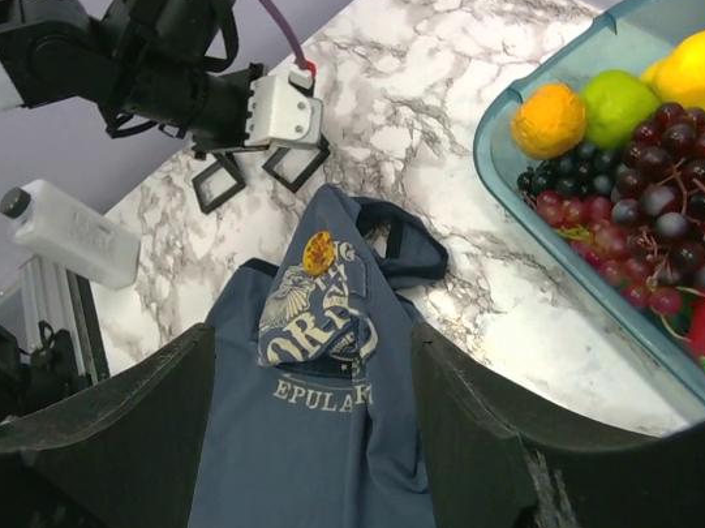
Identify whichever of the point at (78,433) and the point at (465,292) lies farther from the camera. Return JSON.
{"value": "point at (465,292)"}

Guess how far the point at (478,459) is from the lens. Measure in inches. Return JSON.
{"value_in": 3.1}

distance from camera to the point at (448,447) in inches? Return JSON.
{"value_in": 3.9}

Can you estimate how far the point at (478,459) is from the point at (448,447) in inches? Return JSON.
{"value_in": 0.8}

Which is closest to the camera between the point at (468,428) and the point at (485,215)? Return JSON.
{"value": "point at (468,428)"}

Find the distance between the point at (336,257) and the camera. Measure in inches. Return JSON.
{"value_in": 18.1}

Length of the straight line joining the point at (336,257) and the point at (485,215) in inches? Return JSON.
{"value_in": 6.2}

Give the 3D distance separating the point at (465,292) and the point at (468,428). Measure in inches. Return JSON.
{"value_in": 16.0}

